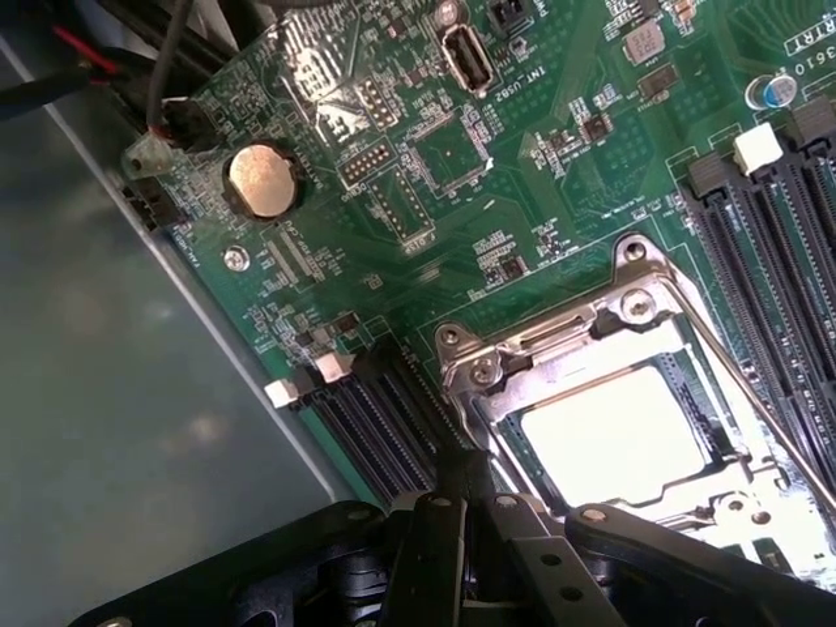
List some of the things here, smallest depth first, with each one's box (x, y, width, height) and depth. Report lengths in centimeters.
blue capacitor: [745, 73, 53, 38]; 10.7 cm
black cable: [146, 0, 47, 136]; 11.0 cm
metal USB port: [442, 24, 53, 74]; 11.2 cm
black memory slot: [735, 185, 101, 302]; 12.2 cm
black memory slot: [692, 195, 122, 265]; 12.4 cm
green motherboard: [124, 0, 712, 381]; 13.3 cm

